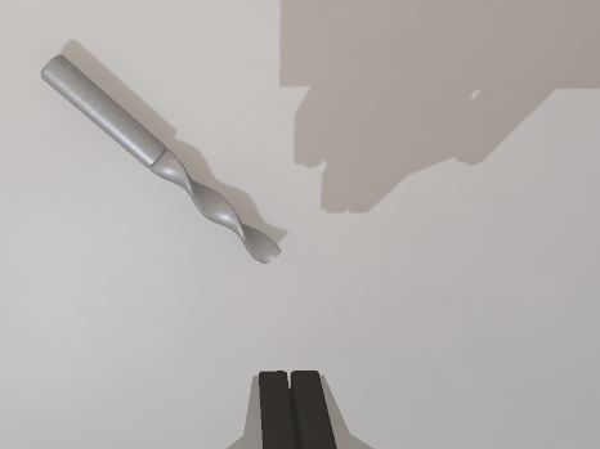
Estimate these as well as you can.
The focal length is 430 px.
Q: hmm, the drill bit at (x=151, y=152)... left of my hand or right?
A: left
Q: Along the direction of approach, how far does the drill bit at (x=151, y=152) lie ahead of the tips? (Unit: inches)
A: about 1.3in
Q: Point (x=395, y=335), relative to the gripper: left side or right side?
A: right
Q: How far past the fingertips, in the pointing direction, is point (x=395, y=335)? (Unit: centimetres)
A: about 4.4cm
